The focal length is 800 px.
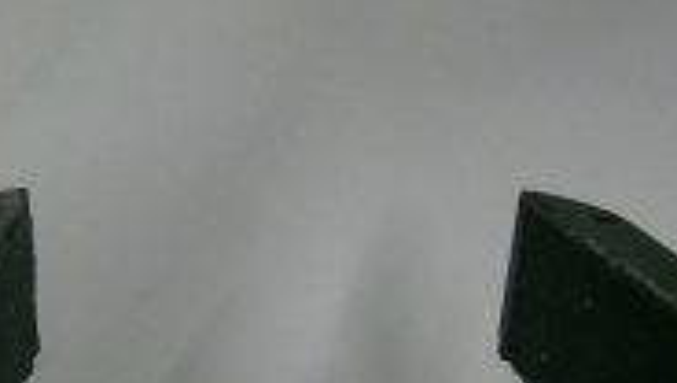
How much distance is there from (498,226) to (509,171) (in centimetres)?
1.5

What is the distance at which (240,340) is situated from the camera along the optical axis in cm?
14.6

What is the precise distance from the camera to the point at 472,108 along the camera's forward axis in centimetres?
18.9

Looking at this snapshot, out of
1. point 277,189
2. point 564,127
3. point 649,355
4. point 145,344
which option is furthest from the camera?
point 564,127

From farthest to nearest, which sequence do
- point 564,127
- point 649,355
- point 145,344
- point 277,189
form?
point 564,127, point 277,189, point 145,344, point 649,355

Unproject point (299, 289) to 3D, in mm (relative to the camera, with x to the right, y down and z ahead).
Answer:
(-8, 19, 154)

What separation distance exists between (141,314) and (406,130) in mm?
73

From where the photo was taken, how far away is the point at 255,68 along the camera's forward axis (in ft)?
0.606

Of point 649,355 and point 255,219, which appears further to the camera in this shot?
point 255,219

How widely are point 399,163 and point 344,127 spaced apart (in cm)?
1.5

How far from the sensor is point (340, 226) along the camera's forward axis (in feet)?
0.539

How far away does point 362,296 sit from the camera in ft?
0.512

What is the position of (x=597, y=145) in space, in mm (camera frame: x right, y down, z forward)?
(56, -10, 189)

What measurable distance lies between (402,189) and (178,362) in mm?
61

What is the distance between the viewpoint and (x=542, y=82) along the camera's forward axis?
0.197 m

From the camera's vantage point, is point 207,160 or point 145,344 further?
point 207,160

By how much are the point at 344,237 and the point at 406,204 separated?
16mm

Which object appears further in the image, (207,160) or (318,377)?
(207,160)

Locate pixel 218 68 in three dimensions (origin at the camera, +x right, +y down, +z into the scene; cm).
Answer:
(-2.8, -2.8, 18.3)

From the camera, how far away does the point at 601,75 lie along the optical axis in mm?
202

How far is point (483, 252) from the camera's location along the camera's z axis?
0.167m

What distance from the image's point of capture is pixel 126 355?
140 mm

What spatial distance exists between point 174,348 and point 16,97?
0.070 meters
